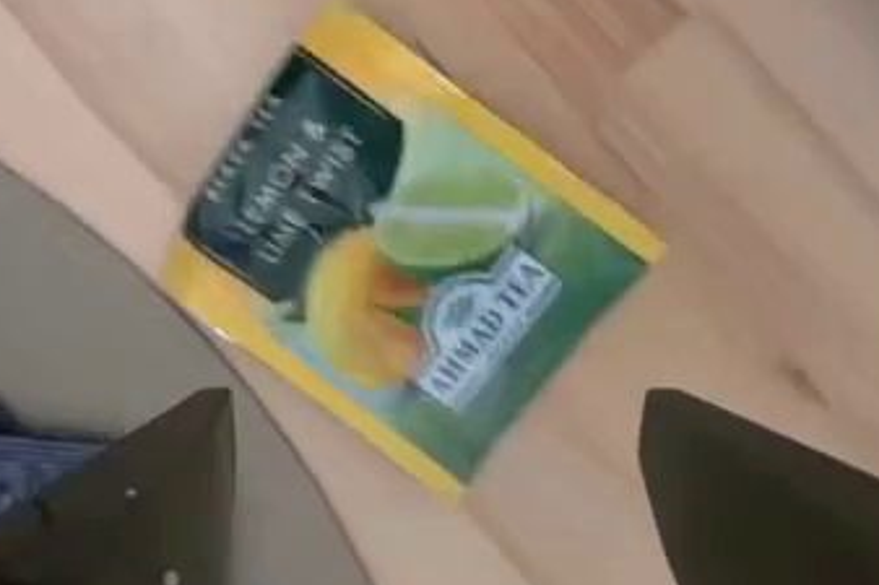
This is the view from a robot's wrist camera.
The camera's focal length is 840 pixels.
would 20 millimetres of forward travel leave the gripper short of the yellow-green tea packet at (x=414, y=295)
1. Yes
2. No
1
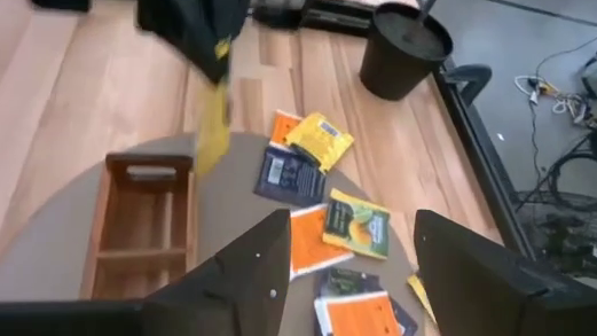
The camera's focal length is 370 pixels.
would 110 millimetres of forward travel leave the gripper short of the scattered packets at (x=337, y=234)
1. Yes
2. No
1
